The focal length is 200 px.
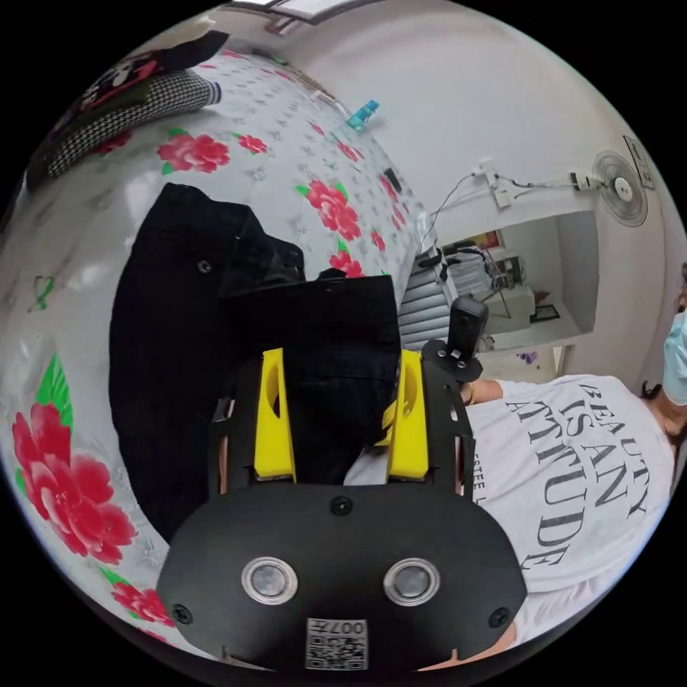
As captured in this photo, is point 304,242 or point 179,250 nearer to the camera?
point 179,250

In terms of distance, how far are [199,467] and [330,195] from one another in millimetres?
609

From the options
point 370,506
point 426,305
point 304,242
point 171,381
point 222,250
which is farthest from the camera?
point 426,305

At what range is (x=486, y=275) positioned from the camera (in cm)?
221.5

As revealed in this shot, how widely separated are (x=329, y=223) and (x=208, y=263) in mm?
325

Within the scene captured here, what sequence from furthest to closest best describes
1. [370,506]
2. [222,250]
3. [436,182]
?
[436,182], [222,250], [370,506]

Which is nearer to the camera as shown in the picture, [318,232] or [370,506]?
[370,506]

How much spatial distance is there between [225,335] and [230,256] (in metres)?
0.106

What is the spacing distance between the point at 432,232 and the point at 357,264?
3.222 feet

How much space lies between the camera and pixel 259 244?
0.243 metres

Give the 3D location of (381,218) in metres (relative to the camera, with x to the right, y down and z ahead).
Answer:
(0.126, -0.500, 0.669)

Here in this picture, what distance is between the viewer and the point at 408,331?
1588 millimetres

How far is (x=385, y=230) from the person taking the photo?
0.661 m

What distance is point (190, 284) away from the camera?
6.53 inches

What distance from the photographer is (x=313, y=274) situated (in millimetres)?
363

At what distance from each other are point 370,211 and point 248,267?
56.6 centimetres

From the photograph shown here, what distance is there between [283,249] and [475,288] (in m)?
2.855

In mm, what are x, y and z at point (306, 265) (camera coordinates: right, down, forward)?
(-80, -158, 353)

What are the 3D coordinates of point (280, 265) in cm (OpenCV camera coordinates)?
(-10.0, -12.3, 26.9)

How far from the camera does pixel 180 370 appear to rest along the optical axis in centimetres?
15.0

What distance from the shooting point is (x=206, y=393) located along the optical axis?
16.7cm

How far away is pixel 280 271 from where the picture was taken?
268 mm

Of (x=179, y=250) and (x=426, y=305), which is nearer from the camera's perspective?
(x=179, y=250)
